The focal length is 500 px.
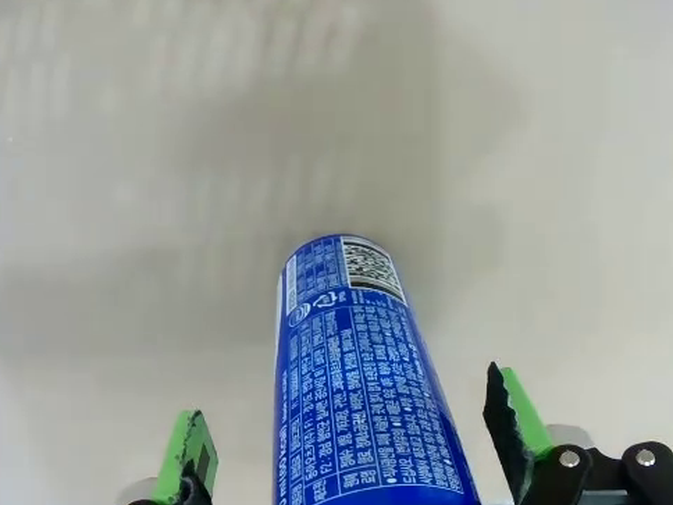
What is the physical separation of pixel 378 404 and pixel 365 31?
12.8 centimetres

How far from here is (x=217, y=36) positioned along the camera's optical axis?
0.166m

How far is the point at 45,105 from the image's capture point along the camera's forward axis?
168 millimetres

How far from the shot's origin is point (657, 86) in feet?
0.602

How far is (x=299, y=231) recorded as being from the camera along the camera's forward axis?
20.2 cm

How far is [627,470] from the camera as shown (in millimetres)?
84

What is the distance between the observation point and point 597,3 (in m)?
0.167

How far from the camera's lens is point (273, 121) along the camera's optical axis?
18.1 centimetres

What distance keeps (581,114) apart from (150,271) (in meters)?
0.193

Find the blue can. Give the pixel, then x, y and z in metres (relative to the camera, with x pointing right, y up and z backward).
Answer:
[363,394], at (0.006, -0.032, -0.113)

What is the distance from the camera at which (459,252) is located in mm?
213

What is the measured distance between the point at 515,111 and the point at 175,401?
206 millimetres

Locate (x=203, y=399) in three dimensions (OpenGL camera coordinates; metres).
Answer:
(-0.066, -0.073, -0.238)

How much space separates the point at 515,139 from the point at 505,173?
1.5 cm

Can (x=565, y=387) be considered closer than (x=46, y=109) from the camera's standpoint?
No

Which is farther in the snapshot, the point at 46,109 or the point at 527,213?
the point at 527,213

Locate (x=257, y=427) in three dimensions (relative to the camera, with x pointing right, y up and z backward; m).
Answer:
(-0.040, -0.091, -0.248)

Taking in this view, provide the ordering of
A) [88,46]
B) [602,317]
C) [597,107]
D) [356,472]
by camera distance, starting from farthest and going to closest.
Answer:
[602,317] > [597,107] > [88,46] > [356,472]
